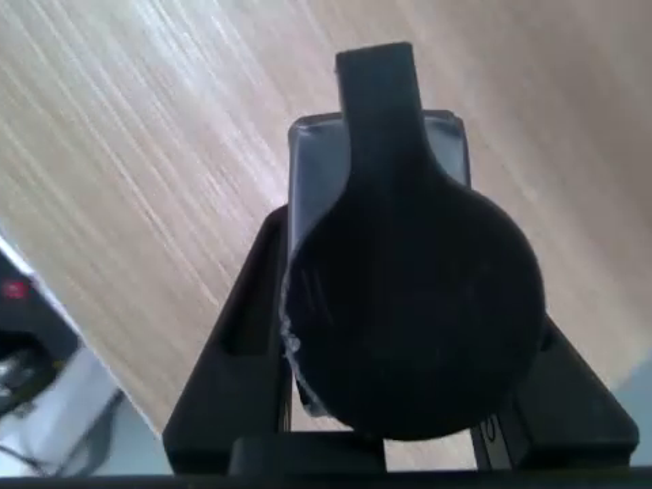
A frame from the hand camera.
Prompt: How far back from the lens is pixel (586,140)?
Response: 12.2 inches

Prompt: How far back from the lens is pixel (443,37)?
Response: 11.4 inches

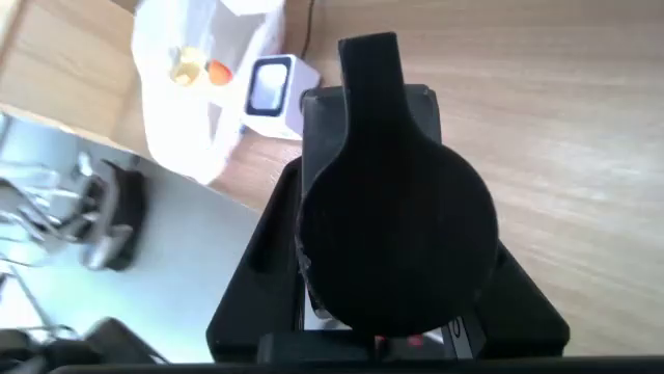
Prompt: How far back from the lens is pixel (166,233)?
Response: 73.1 inches

Prompt: How far back from the lens is pixel (55,310)?
Response: 88.4 inches

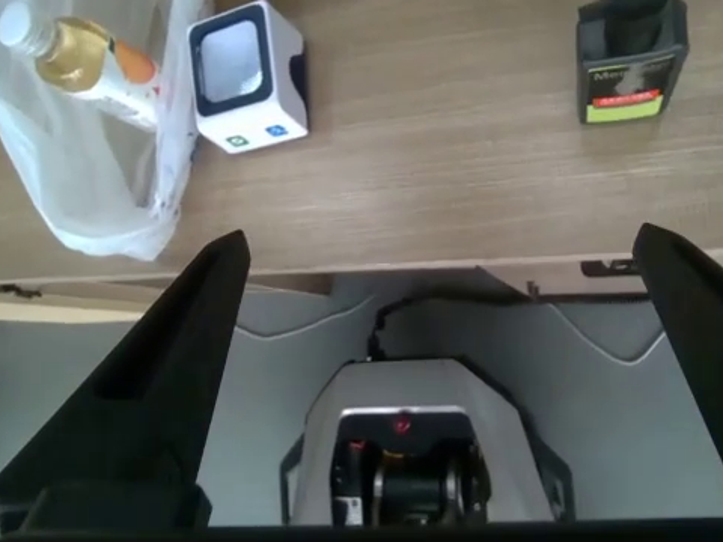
Prompt: How far back from the lens is pixel (463,136)?
Response: 17.2 inches

Prompt: How far back from the lens is pixel (107,341)?
Response: 60.6 inches

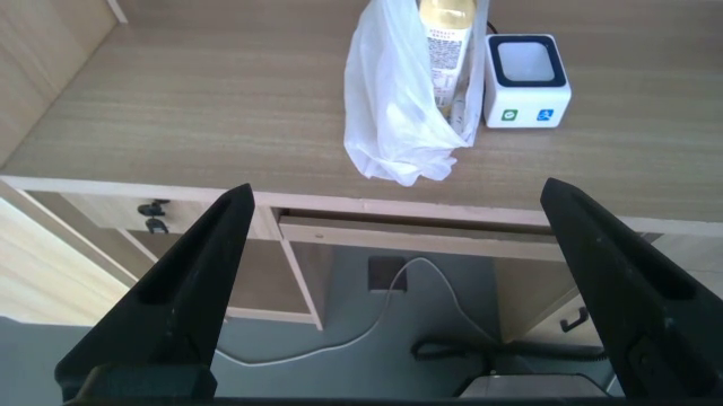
Prompt: How far back from the lens is pixel (388,367)?
Response: 37.7 inches

Prompt: How far back from the lens is pixel (307,237)?
Response: 21.0 inches

